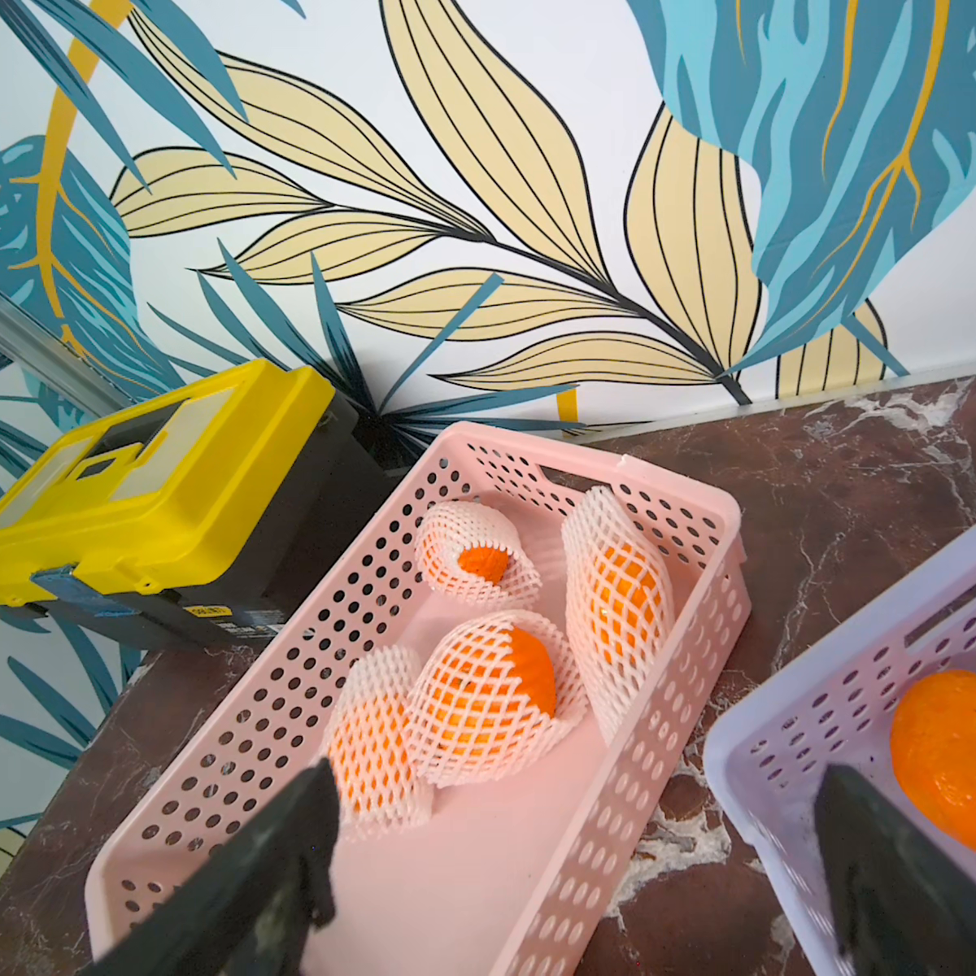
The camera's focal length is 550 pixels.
- What distance lies between the purple basket seen at (861, 635) and the tips of the gripper? Measure in cm. Answer in JSON.
- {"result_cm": 16.4}
